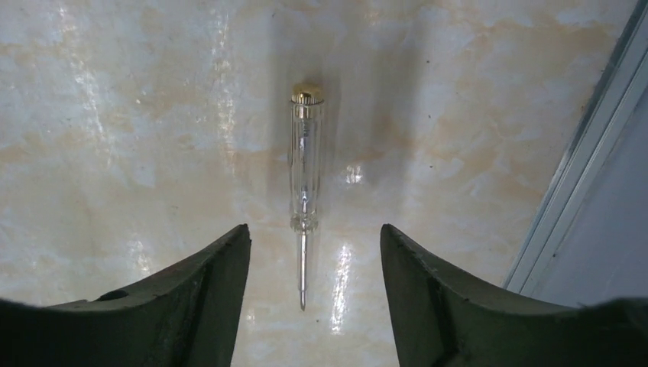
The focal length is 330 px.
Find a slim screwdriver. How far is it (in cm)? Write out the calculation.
Position in the image: (305, 180)
Opposite edges: (290, 195), (318, 196)
Span in pixels = √((318 - 290)² + (196 - 195)²) = 28 px
Actual span ≈ 1.4 cm
Depth = focal length · actual span / span in pixels = 330 · 1.4 / 28 = 16.5 cm
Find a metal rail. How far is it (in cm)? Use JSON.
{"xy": [581, 176], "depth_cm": 16.7}
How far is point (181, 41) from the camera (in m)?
0.14
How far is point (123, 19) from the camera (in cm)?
13.3
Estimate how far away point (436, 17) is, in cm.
13.2
